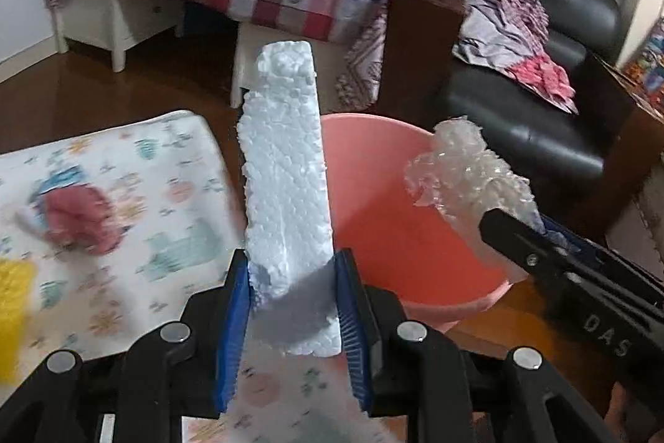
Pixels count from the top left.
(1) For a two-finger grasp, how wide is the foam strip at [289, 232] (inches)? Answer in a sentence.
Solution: The foam strip at [289, 232] has a width of 1.0 in.
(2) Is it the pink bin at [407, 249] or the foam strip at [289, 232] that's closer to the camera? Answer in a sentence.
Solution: The pink bin at [407, 249] and the foam strip at [289, 232] differ in depth, and the closer of them is the foam strip.
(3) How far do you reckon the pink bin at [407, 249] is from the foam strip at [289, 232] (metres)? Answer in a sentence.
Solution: The distance from the pink bin at [407, 249] to the foam strip at [289, 232] is 0.350 m.
